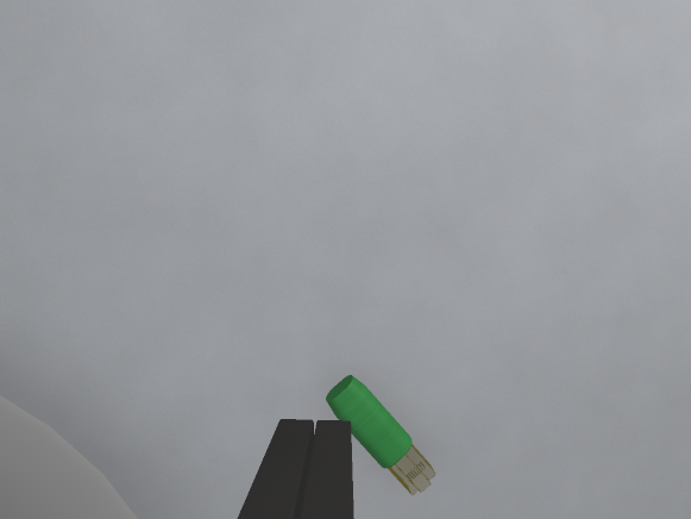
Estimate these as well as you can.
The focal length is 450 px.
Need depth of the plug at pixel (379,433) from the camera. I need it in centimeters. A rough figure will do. 16 cm
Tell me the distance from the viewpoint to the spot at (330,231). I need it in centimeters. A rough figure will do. 16 cm
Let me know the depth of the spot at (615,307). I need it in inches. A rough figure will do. 7 in
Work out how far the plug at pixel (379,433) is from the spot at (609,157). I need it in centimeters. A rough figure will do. 14 cm
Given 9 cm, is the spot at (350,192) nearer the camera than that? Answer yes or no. no
